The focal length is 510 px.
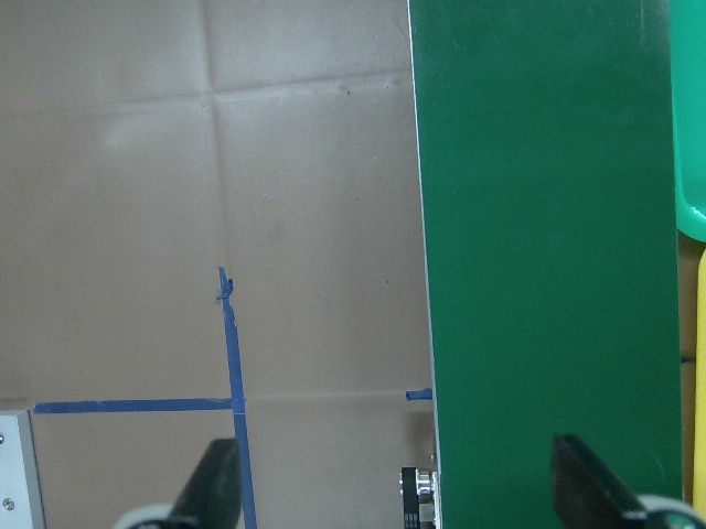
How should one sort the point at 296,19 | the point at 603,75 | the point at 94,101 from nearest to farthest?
the point at 603,75 → the point at 296,19 → the point at 94,101

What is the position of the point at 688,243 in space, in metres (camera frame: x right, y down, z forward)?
(0.230, -0.013, 0.355)

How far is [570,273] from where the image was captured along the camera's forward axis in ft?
1.01

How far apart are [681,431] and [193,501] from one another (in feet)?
1.01

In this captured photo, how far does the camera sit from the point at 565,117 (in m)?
0.30

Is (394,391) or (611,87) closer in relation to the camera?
(611,87)

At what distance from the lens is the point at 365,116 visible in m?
0.39

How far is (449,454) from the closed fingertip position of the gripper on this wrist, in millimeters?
184

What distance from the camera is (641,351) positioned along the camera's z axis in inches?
12.12

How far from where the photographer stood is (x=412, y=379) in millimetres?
400

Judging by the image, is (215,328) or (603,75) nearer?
(603,75)

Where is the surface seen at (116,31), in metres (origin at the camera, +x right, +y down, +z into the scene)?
(-0.194, -0.184, 0.405)

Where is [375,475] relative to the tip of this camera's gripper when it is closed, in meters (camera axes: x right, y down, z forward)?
(0.002, 0.113, 0.251)

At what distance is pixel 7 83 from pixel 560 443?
490mm

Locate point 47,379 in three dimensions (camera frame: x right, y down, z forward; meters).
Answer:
(-0.270, 0.103, 0.439)

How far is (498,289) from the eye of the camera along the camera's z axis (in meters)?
0.31

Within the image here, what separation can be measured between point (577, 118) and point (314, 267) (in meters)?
0.21

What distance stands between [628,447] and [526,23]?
264 millimetres

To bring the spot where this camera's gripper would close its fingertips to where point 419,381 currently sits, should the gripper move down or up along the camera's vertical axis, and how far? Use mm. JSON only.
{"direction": "down", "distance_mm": 35}

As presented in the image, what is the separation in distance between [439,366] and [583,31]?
0.22m

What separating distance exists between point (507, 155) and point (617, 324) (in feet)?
0.40

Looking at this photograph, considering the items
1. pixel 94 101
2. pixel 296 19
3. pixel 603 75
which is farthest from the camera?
pixel 94 101

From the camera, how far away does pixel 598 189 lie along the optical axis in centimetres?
30.3

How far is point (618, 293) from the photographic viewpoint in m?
0.31

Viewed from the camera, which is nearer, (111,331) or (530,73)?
(530,73)

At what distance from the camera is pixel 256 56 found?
15.47 inches

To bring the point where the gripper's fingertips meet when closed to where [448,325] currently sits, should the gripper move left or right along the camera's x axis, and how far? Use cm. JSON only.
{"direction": "right", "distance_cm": 4.5}
